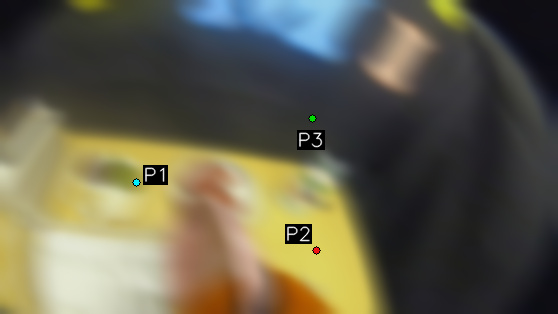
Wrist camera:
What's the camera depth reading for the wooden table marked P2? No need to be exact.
44 cm.
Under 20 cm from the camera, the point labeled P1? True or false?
False.
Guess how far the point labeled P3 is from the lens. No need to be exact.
56 cm.
